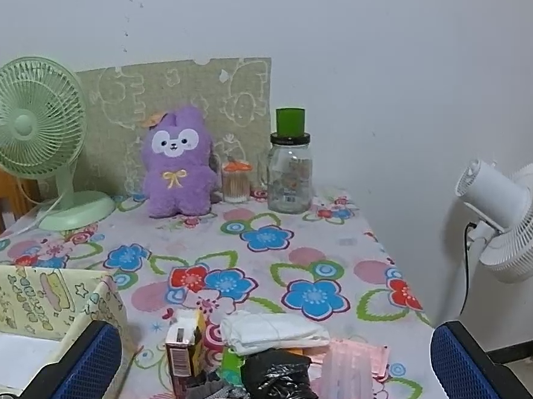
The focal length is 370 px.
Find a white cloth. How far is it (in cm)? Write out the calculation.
Location: (247, 331)
Endpoints: (221, 333), (328, 333)
Size in pixels = 328 - 221 = 107 px
Actual size ≈ 9.6 cm
Depth = focal length * actual size / size in pixels = 370 * 9.6 / 107 = 33.2 cm
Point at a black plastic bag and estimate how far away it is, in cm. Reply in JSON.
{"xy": [273, 375], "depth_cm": 26.2}
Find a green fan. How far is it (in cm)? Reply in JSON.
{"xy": [32, 116], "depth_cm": 48.7}
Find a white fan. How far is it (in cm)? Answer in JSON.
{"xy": [528, 211], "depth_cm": 63.4}
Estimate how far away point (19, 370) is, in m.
0.286
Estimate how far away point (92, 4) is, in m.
0.615
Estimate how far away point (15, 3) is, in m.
0.581
